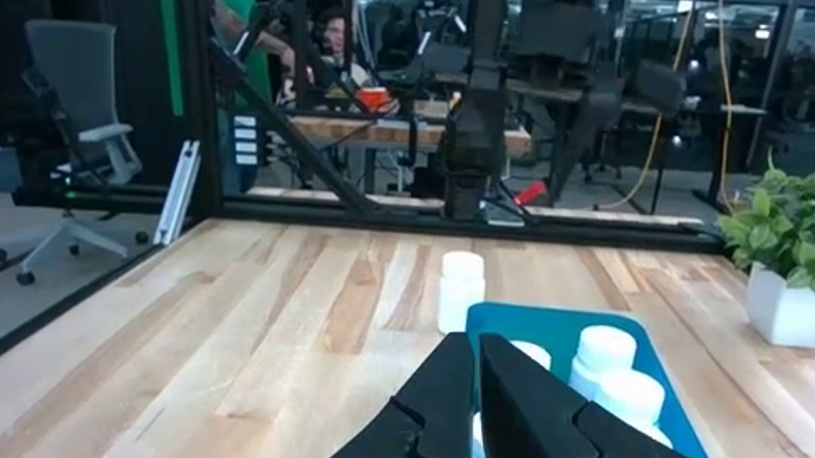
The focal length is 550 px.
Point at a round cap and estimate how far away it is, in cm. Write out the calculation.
Pixel: (607, 344)
Edges: (579, 348), (636, 348)
Size in the image = 636 - 579 = 57 px
Real size ≈ 3.1 cm
Depth = focal length * real size / size in the image = 550 * 3.1 / 57 = 29.9 cm
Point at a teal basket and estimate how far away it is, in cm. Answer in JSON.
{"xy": [547, 327], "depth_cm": 40.2}
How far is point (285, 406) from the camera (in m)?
0.385
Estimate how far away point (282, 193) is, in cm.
83.6
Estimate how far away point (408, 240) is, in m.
0.737
